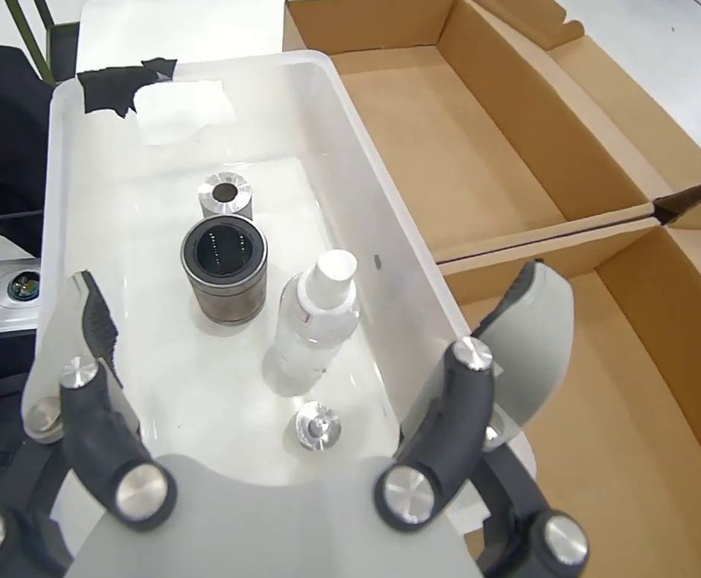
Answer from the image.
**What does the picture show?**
A robot gripper is above a translucent plastic bin holding metal parts and a bottle, with open cardboard boxes beside it.

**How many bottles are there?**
There is one bottle.

**Between the point at (319, 428) and the white plastic spray bottle at (319, 316), which is nearer the lens?**
white plastic spray bottle

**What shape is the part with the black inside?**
A hollow cylinder.

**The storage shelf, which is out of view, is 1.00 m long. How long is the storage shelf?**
1.00 m

